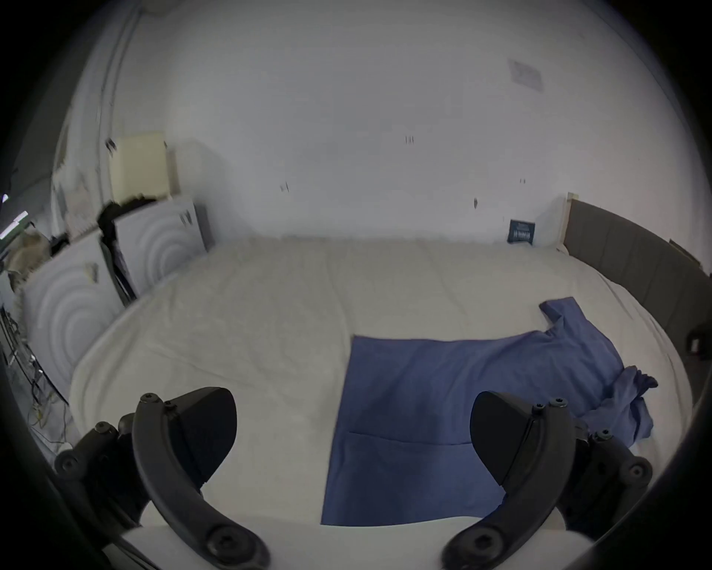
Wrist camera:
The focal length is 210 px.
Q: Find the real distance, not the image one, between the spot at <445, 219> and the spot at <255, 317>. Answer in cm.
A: 93.0
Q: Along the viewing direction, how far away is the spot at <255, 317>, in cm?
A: 44.9
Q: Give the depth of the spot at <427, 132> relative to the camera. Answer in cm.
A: 76.1
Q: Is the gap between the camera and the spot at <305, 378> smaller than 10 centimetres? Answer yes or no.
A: no
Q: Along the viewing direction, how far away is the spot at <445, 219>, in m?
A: 0.953
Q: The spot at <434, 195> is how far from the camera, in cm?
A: 90.4
